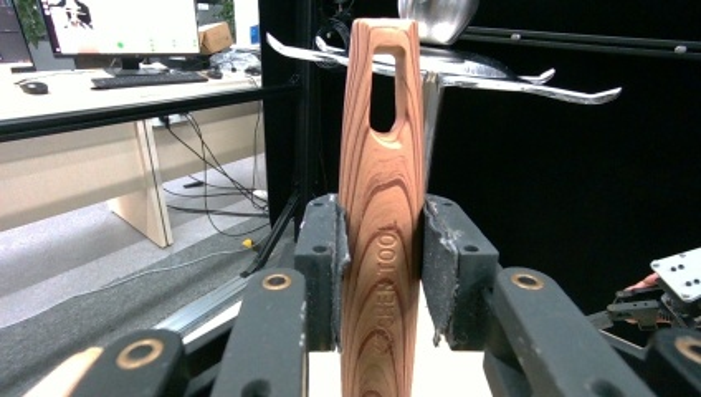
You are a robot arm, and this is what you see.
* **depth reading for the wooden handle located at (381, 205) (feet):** 0.3
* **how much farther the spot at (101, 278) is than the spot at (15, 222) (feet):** 0.9
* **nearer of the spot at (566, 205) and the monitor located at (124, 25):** spot at (566, 205)
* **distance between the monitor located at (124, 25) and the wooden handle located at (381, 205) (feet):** 6.7
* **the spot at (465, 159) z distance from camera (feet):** 4.2
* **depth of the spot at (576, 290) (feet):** 3.9
